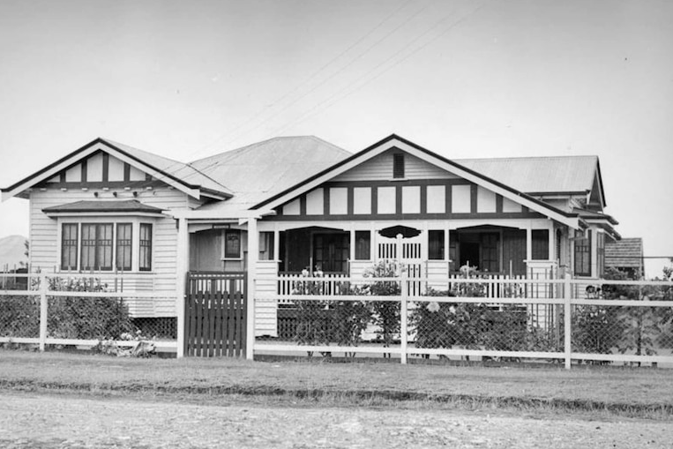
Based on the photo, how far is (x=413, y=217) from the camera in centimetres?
2249

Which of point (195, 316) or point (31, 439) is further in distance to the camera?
point (195, 316)

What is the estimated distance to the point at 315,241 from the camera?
1026 inches

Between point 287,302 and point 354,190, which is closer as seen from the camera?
point 287,302

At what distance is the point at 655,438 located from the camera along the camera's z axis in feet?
32.4

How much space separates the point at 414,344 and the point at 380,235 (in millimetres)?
7022

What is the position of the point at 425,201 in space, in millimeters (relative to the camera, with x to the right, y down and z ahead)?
(2217, -570, 22325)

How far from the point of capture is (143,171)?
84.6ft

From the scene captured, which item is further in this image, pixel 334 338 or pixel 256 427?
pixel 334 338

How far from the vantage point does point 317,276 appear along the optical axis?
760 inches

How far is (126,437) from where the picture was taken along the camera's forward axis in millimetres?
9535

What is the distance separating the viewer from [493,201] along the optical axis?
71.5 feet

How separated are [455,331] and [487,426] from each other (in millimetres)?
5921

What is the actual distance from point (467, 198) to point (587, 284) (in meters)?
6.37

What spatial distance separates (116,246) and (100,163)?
2.74 m

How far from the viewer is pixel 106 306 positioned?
18752mm

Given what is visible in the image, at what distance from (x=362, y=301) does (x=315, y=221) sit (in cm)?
655

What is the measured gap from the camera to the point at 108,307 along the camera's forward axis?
61.6ft

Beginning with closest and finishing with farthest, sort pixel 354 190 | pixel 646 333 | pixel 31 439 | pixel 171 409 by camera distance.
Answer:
pixel 31 439 → pixel 171 409 → pixel 646 333 → pixel 354 190

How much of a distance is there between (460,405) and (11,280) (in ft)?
52.9

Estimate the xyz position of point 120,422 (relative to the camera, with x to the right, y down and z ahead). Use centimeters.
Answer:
(-257, 235, 1059)

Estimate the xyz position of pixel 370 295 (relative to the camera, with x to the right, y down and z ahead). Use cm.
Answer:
(66, 135, 1709)

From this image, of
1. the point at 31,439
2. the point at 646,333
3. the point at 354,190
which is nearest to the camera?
the point at 31,439
